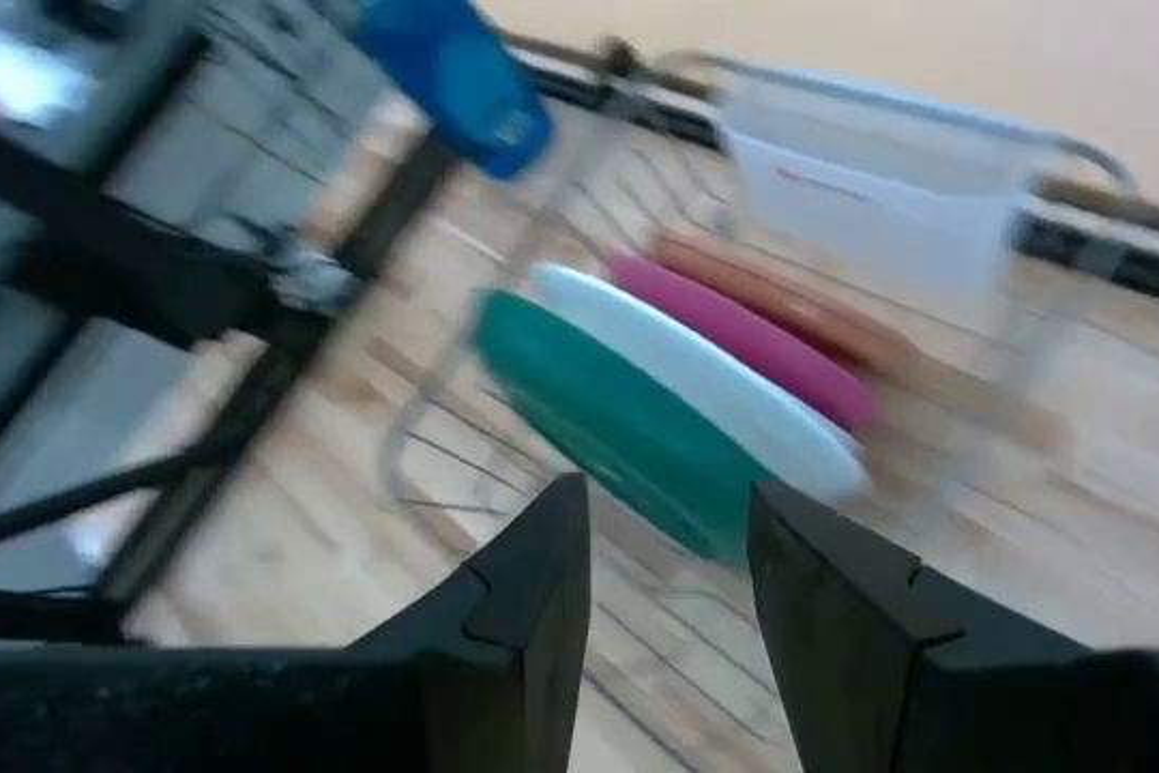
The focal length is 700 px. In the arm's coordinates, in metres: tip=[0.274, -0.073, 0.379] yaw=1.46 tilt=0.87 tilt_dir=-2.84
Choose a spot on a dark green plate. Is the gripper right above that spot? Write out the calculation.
Dark green plate: at (604, 411)
Going straight down, the gripper lands at: (881, 650)
Gap right in the picture: about -0.084 m
Gap up in the picture: about 0.088 m
Picture right, in the arm's axes = (cos(yaw), sin(yaw)) = (cos(1.46), sin(1.46)) = (0.111, 0.994)
Picture up, in the arm's axes = (-sin(yaw), cos(yaw)) = (-0.994, 0.111)
Move = gap right * picture right + gap up * picture up = -0.084 * (0.111, 0.994) + 0.088 * (-0.994, 0.111) = (-0.097, -0.074) m
Target = tip + move = (0.274, -0.073) + (-0.097, -0.074) = (0.177, -0.147) m
Distance to move = sqrt((-0.097)^2 + (-0.074)^2) = 0.122 m
Lined up (within 0.02 m)? 0.122 >= 0.02, so no
